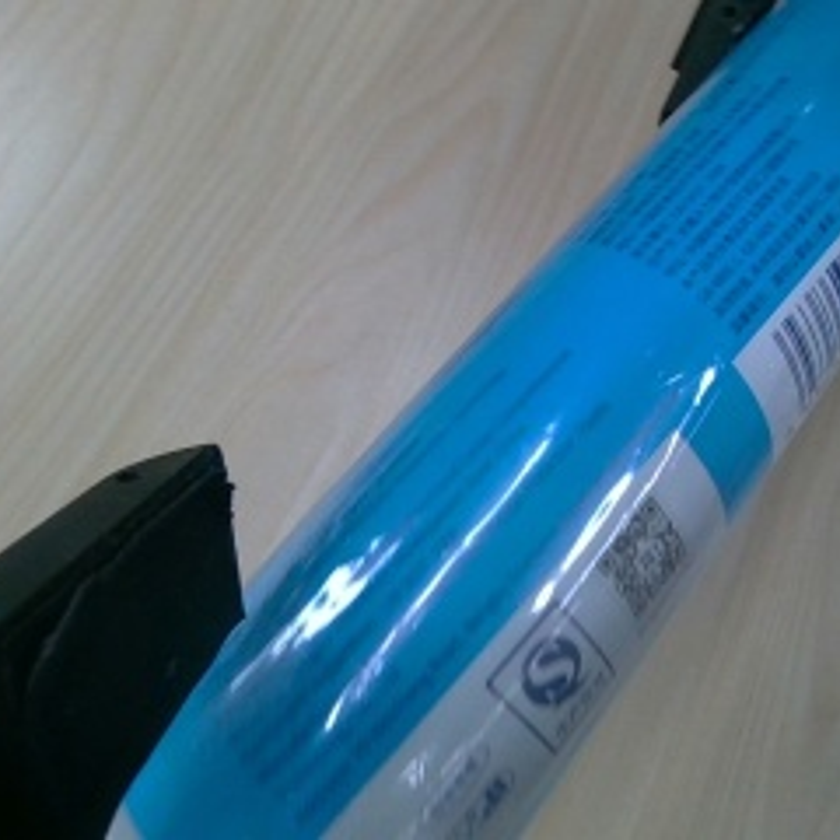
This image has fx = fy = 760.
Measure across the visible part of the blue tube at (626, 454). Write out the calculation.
True span: about 5.1 cm
Endpoints: (470, 347), (724, 522)
Span in the image = sqrt((724 - 470)^2 + (522 - 347)^2) = 308 px
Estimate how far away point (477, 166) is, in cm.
24.9
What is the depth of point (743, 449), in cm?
12.5
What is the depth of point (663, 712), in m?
0.203
